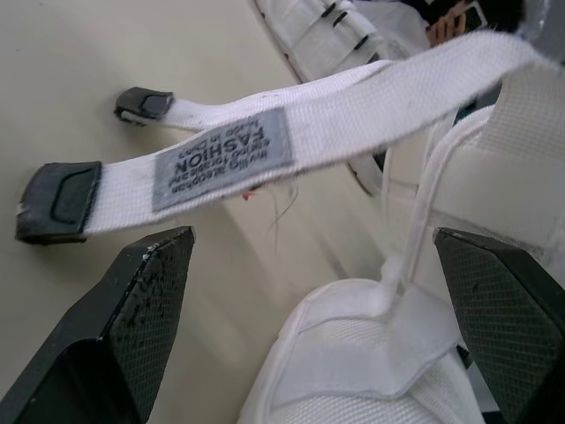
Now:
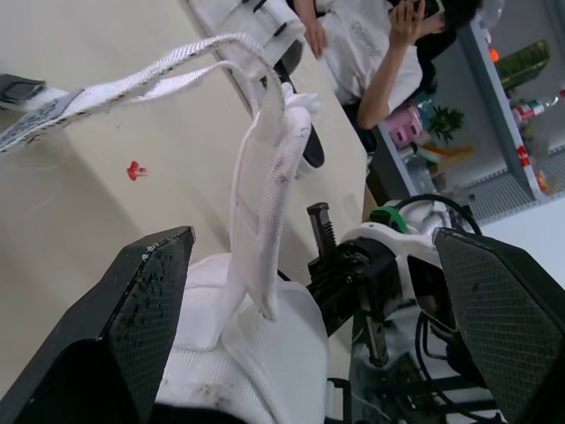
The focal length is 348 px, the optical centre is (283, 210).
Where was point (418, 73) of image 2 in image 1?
hidden
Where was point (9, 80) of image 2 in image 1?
[141, 94]
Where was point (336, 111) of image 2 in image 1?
hidden
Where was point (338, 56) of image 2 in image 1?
hidden
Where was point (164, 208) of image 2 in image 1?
[275, 232]
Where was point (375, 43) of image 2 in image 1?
hidden
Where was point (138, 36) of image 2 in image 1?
[231, 52]
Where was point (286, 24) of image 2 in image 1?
[367, 36]
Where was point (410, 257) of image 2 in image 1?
hidden
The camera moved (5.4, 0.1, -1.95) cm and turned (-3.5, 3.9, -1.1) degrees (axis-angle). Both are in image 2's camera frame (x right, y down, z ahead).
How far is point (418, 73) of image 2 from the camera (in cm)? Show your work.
Match in image 1: hidden, so can't triangulate
Estimated depth: about 121.3 cm
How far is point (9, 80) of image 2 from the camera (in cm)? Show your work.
Match in image 1: (141, 94)
Lens distortion: small
Without the rotation = (141, 94) rotated by (3.5, -3.9, 1.1) degrees = (111, 63)
Disparity in x = 111 - 9 = 102 px
Pixels from centre = 111 - 283 = -172 px
Depth = (focal length * move right - pixels from centre * move ahead) / disparity = (348 * 5.4 - (-172) * (-1.95)) / 102 = (1879.2 - 335.4) / 102 = 1543.8 / 102 = 15.1 cm
